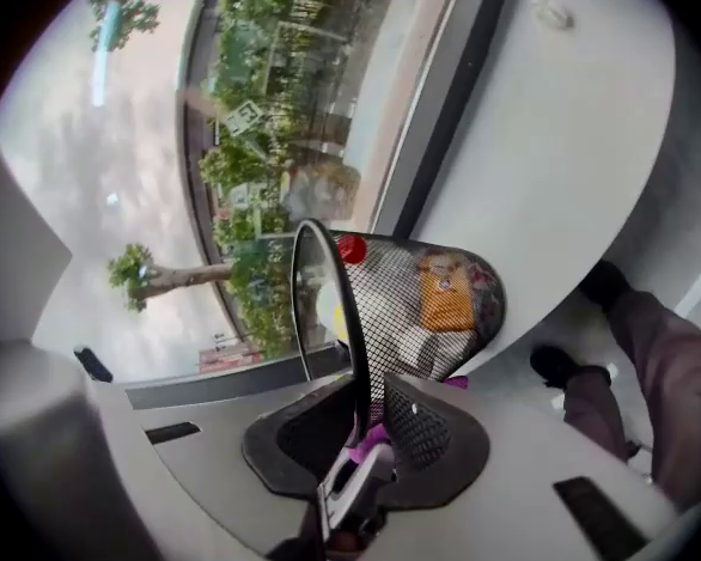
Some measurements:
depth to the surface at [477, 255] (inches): 9.6
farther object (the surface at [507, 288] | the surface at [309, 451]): surface at [507, 288]
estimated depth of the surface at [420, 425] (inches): 2.5
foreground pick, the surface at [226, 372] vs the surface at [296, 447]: surface at [296, 447]
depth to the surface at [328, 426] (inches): 3.0
